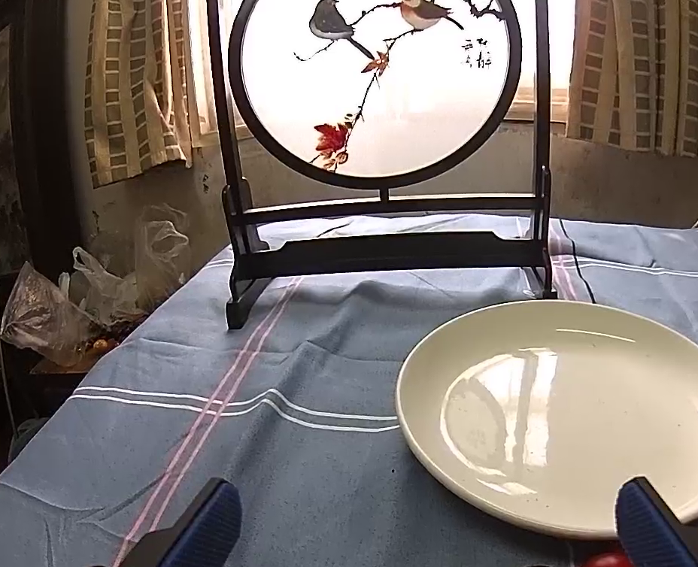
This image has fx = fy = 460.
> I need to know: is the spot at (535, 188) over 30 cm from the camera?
yep
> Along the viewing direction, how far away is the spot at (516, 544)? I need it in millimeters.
212 mm
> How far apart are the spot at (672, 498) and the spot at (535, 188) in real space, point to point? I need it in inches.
13.7 in
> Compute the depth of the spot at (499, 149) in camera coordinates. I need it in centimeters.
110.0 cm
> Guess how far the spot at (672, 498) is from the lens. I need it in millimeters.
203 mm
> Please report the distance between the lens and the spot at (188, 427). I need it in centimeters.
34.4 cm
